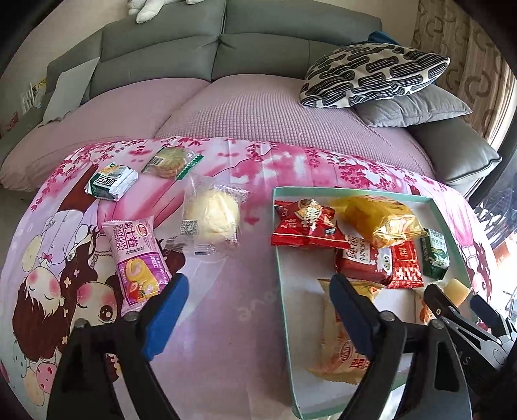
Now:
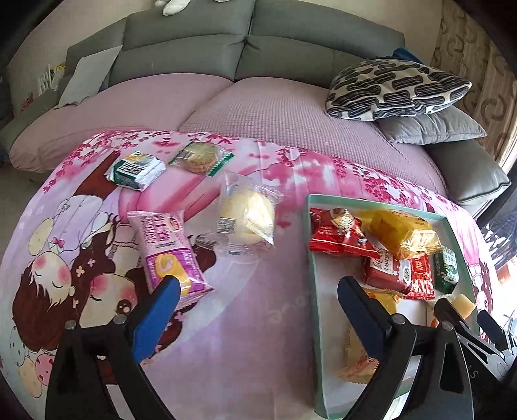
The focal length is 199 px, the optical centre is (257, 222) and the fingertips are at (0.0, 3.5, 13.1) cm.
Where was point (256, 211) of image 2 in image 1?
[218, 210]
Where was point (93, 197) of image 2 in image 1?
[75, 211]
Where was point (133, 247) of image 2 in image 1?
[111, 256]
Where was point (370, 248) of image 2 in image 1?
[340, 239]
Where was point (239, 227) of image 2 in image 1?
[201, 228]
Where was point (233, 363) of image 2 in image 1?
[205, 363]
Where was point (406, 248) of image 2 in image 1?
[380, 236]
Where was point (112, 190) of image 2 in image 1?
[91, 203]
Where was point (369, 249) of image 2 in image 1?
[338, 239]
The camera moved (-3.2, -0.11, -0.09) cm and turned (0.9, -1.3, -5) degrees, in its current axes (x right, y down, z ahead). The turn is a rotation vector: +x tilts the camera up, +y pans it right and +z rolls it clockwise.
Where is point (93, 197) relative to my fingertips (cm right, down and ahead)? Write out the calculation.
In image 1: (75, 211)
Lens distortion: too large to triangulate
Estimated depth: about 20.7 cm
Right of the camera: about -23.1 cm
Down from the camera: about -3.6 cm
From the fingertips = (right, down, depth) - fingertips = (-23.1, -3.6, 20.7) - (0.0, 3.5, 13.1) = (-23.1, -7.1, 7.6) cm
Between the fingers? no
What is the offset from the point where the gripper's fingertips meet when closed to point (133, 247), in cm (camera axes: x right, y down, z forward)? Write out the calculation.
In image 1: (111, 256)
Lens distortion: too large to triangulate
Estimated depth: about 19.0 cm
Right of the camera: about -14.0 cm
Down from the camera: about 2.9 cm
From the fingertips = (right, down, depth) - fingertips = (-14.0, 2.9, 19.0) - (0.0, 3.5, 13.1) = (-14.0, -0.6, 5.9) cm
Between the fingers? no
